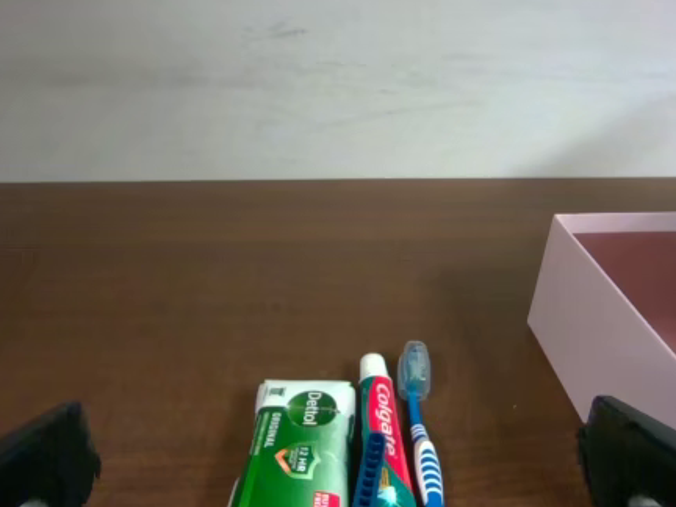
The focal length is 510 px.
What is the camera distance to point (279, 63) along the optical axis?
54.5cm

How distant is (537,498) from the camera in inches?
10.41

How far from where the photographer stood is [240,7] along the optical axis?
515mm

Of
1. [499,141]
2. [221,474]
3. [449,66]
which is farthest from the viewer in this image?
[499,141]

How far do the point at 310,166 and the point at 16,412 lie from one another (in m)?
0.39

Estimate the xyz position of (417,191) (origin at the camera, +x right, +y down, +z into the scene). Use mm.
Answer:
(92, -72, 589)

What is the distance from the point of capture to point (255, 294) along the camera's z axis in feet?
1.37

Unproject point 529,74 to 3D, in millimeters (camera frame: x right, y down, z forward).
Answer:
(214, -200, 560)

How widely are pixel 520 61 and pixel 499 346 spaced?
34.6 cm

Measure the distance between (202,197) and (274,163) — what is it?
94 mm

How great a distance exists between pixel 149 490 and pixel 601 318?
26.2 cm

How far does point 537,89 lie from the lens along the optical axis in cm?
56.8

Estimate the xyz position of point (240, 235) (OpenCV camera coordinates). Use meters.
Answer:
(-0.096, -0.018, 0.500)

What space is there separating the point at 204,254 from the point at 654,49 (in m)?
0.53

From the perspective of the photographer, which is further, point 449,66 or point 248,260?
point 449,66

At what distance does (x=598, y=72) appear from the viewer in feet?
1.84

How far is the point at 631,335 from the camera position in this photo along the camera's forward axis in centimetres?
25.3

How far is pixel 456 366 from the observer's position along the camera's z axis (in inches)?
13.63

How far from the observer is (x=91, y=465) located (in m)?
0.10

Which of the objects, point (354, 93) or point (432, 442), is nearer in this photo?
point (432, 442)

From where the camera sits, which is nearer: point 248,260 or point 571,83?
point 248,260

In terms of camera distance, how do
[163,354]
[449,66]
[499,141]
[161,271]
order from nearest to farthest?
1. [163,354]
2. [161,271]
3. [449,66]
4. [499,141]

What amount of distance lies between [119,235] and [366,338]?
279 mm
